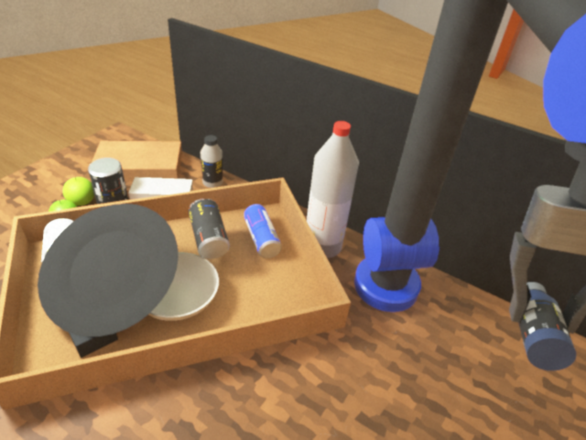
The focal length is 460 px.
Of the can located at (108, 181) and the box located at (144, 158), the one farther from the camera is the box.
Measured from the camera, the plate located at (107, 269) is 859 millimetres away.
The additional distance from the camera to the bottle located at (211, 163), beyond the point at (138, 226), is 256 millimetres.
